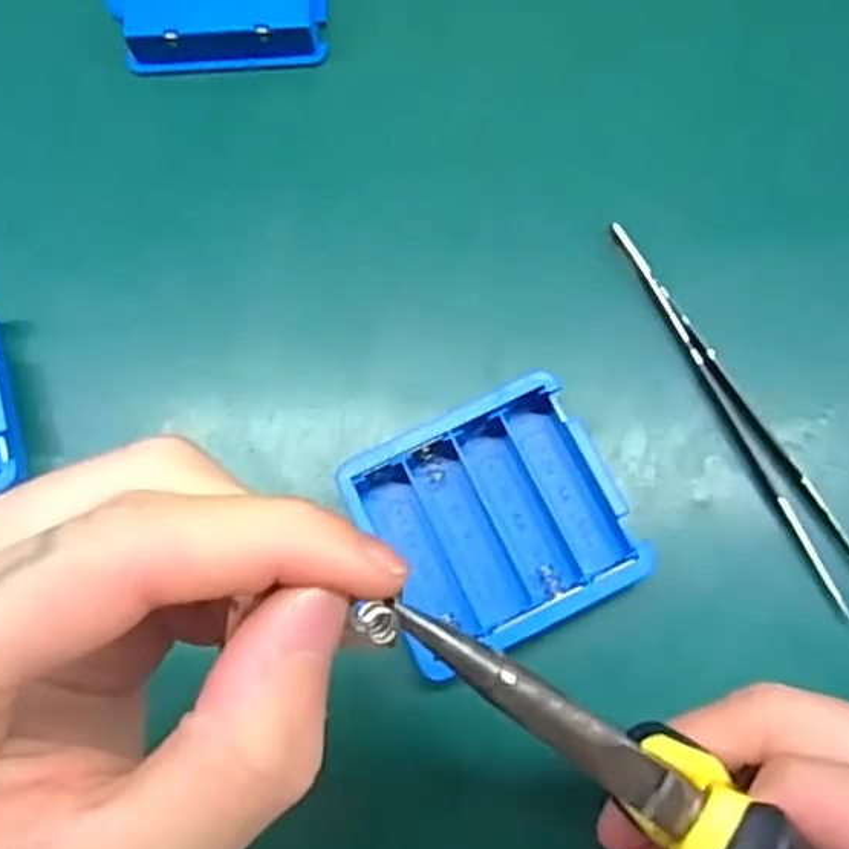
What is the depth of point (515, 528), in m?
0.24
